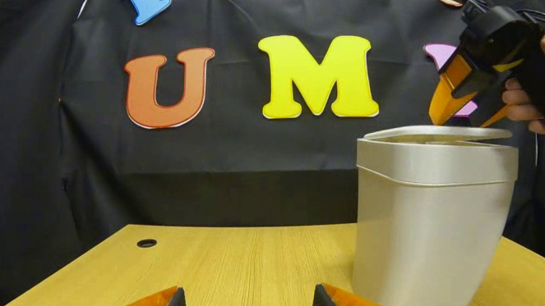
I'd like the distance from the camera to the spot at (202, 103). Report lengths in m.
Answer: 0.713 meters.
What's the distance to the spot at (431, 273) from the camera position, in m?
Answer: 0.223 meters.
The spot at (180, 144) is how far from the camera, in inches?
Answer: 27.6 inches.
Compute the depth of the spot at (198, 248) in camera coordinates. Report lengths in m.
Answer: 0.528 meters.
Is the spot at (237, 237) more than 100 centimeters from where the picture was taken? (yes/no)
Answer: No.
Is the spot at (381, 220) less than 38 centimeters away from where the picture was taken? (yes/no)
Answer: Yes.
